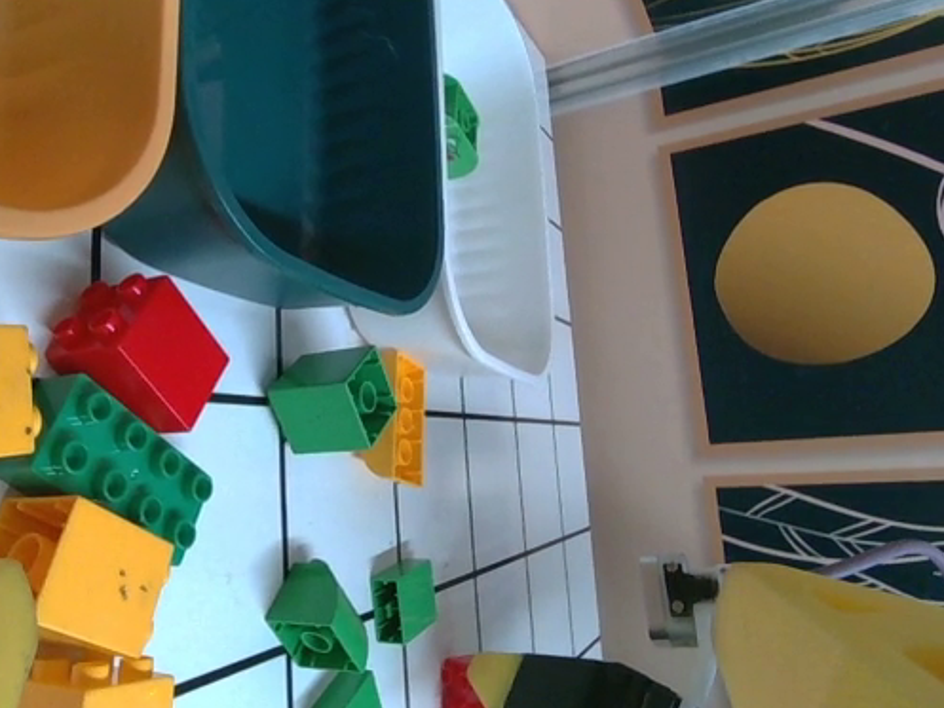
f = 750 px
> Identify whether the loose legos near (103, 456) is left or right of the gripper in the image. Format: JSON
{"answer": "left"}
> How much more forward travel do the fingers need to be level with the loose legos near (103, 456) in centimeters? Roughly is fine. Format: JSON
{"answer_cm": 11}
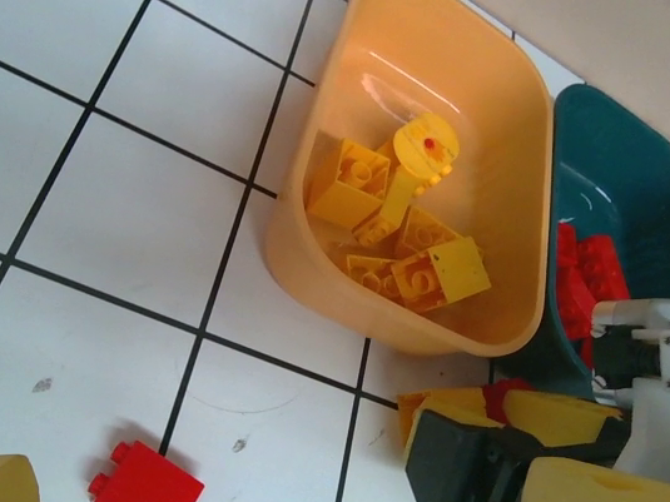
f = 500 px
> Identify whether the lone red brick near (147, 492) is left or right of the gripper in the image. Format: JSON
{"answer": "left"}
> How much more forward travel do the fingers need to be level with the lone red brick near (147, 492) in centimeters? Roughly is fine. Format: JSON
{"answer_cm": 9}
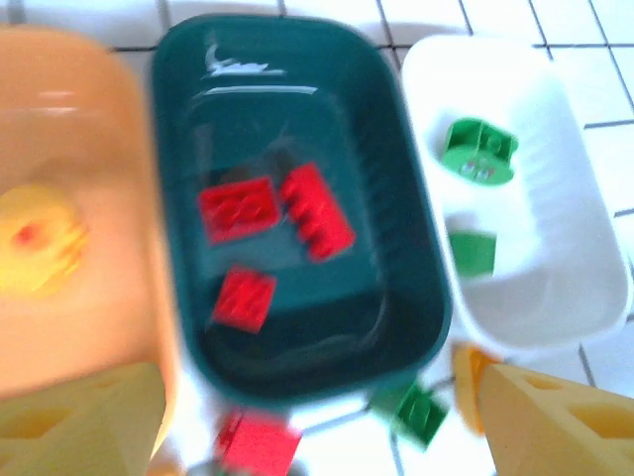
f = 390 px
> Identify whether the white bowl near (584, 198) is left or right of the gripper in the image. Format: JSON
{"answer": "right"}
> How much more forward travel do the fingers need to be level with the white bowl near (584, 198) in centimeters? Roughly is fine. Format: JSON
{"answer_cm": 24}
